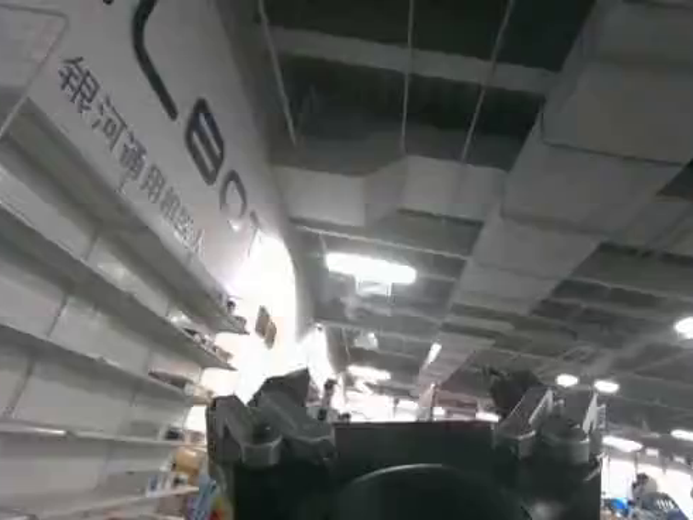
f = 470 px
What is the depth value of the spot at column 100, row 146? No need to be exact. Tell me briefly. 2.2 m, roughly.
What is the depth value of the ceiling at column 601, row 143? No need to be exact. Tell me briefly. About 2.7 m from the camera.
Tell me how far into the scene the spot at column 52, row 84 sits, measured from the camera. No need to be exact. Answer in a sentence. I'd estimate 1.9 m.
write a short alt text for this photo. a black gripper pointed up toward an industrial-style ceiling beside a wall of white shelves.
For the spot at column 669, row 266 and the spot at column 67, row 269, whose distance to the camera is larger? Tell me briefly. Farther: the spot at column 669, row 266
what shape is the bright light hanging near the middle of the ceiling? a long rectangle
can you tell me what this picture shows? it's a tilted, upward view of a large indoor space with exposed ducts and bright lights overhead, white shelves along a wall with chinese lettering on the left, and a dark gripper at the bottom.
